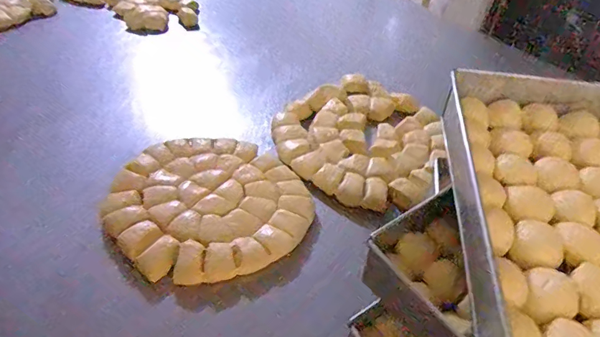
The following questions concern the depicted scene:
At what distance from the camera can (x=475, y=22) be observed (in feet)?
7.500

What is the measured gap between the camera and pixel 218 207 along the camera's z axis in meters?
0.616

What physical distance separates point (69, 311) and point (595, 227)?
527mm

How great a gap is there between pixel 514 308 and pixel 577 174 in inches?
7.22

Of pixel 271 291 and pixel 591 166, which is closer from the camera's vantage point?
pixel 591 166

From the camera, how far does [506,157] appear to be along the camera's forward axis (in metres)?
0.436

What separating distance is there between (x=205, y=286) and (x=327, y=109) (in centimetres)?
39.8

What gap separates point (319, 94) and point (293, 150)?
159 mm

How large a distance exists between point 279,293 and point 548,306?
0.320 metres

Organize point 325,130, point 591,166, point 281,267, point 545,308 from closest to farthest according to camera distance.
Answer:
point 545,308, point 591,166, point 281,267, point 325,130

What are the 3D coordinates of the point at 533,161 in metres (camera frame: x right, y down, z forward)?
(0.235, -0.007, 0.438)

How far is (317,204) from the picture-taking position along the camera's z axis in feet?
2.098

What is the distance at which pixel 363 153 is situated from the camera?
28.41 inches

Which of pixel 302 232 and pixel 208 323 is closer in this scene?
pixel 208 323

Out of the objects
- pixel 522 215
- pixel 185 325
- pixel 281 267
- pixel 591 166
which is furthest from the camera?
pixel 281 267

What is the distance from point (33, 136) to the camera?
0.637 meters

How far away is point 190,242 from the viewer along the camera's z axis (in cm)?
57.1

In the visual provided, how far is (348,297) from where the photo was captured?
0.536 meters

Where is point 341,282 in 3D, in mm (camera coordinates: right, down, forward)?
(53, 146, 554)

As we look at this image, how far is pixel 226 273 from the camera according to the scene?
563 millimetres

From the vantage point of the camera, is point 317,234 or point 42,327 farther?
point 317,234

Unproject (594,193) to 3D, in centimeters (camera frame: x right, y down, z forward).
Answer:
(27.8, 2.4, 41.1)

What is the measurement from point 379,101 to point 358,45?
1.015m
